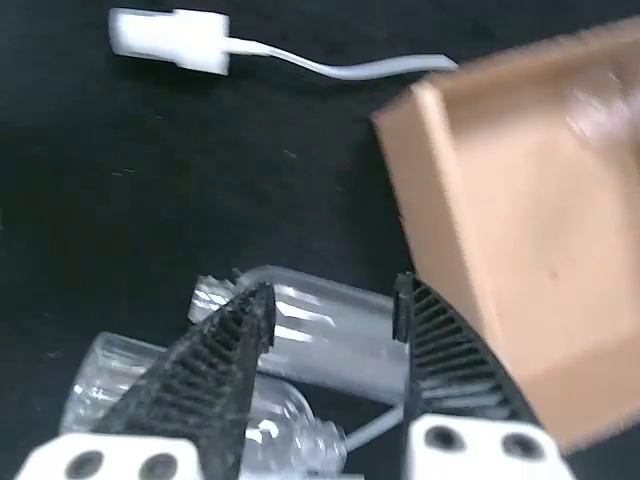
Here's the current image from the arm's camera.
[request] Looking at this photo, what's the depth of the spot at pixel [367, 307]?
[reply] 21.7 cm
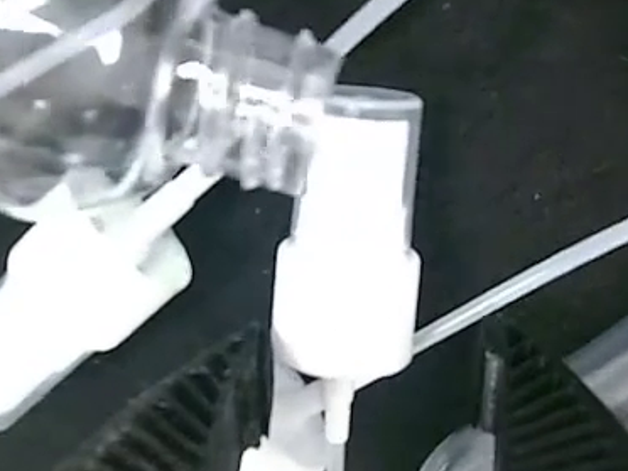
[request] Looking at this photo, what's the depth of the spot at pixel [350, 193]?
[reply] 10.5 cm
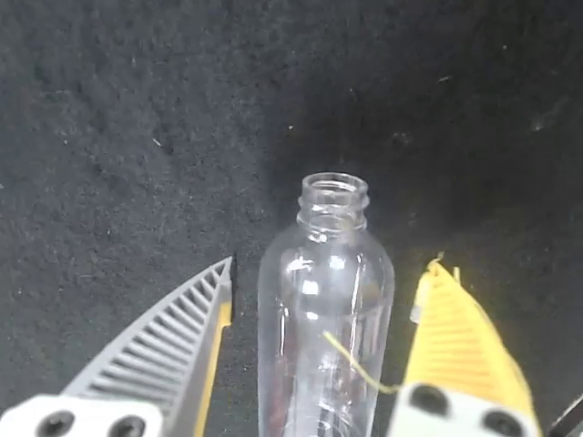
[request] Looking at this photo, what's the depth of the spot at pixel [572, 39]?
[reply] 11.5 cm
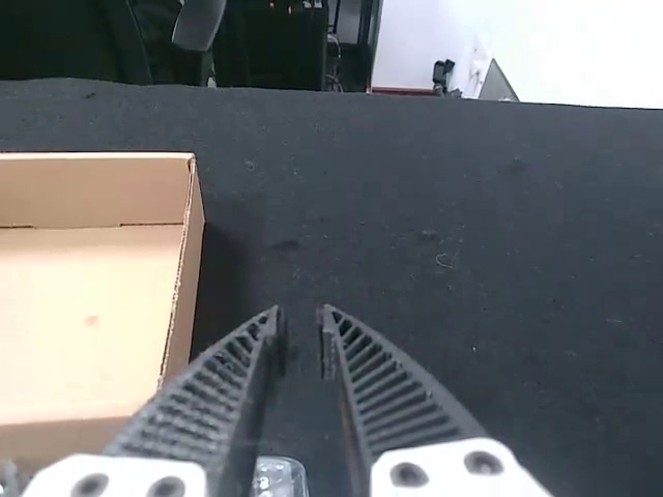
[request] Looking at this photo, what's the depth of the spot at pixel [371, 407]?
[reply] 9.1 cm
